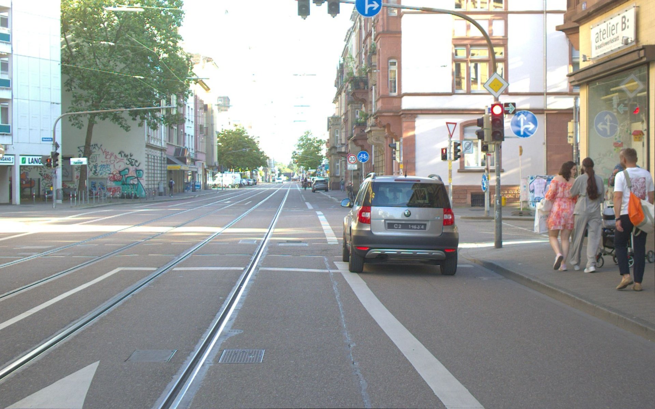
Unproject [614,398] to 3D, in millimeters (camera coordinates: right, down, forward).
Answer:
(2053, 1402, 8304)

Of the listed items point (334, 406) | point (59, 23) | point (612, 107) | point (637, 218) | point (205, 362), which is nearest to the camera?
point (334, 406)

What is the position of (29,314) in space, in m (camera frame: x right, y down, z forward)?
(-3.13, 1.20, 12.39)

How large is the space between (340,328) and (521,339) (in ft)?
5.95

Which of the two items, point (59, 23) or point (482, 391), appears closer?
point (482, 391)

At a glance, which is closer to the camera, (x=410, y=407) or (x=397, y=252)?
(x=410, y=407)

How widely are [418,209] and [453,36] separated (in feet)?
133

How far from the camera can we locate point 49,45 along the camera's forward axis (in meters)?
76.4

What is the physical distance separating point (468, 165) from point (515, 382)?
49.8 metres

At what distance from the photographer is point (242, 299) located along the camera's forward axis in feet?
46.9

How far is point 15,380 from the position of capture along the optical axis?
324 inches

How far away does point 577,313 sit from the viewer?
14.4 meters

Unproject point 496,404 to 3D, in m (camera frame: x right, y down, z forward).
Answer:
(1.15, 1.36, 7.85)

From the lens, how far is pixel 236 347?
33.9 ft

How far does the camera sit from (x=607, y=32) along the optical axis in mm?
22095

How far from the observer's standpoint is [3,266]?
19.6 meters

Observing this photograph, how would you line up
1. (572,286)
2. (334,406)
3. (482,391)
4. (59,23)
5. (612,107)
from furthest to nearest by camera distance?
(59,23), (612,107), (572,286), (482,391), (334,406)

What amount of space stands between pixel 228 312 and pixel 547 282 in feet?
20.2

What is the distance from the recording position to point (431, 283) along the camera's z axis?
18309 mm

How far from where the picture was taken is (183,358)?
9569 mm

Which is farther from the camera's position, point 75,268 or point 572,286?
point 75,268

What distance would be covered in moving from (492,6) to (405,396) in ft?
171

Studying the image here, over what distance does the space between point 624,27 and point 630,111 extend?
2.63 metres
